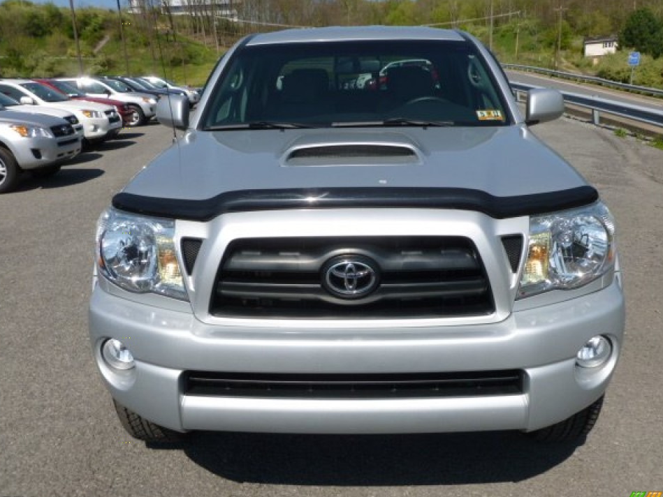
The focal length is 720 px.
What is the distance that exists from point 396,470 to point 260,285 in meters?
1.08

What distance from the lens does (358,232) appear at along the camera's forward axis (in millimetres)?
2371

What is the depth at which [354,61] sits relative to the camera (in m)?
4.16

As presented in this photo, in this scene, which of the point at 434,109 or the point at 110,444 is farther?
the point at 434,109

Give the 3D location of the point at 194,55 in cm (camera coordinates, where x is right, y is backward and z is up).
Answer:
(-1025, -5398, 1447)

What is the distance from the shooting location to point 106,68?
61816 millimetres

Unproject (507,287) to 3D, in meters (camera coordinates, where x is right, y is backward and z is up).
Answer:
(0.60, -2.43, -0.13)

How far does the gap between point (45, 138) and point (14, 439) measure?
27.8 feet

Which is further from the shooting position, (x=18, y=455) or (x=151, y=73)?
(x=151, y=73)

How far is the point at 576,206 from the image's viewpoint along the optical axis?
2577mm

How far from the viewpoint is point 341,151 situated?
3.02 meters

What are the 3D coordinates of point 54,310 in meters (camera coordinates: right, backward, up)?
(-1.97, -5.12, -0.44)

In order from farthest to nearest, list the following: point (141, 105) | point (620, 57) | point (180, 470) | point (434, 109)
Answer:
point (620, 57)
point (141, 105)
point (434, 109)
point (180, 470)

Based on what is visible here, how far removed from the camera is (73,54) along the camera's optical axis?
219 ft

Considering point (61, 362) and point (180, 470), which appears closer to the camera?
point (180, 470)

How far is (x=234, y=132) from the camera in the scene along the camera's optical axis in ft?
12.0

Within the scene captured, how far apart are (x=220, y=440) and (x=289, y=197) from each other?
1386 millimetres

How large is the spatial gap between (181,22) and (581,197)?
226 inches

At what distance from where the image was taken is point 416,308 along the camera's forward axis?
2.46 metres

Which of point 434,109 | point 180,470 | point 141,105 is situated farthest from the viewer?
point 141,105

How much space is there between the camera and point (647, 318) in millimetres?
4666

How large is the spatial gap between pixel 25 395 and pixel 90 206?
5.91 m

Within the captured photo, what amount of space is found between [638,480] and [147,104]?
2061cm
